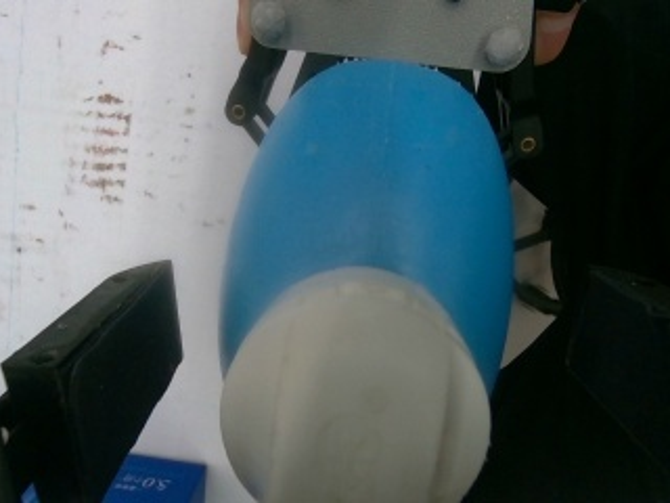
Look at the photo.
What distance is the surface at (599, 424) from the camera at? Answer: 16.5 inches from the camera.
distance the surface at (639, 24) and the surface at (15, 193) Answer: About 19.4 inches, straight-line.
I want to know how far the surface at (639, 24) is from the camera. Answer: Looks like 14.5 inches.
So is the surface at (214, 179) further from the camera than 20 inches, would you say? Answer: No
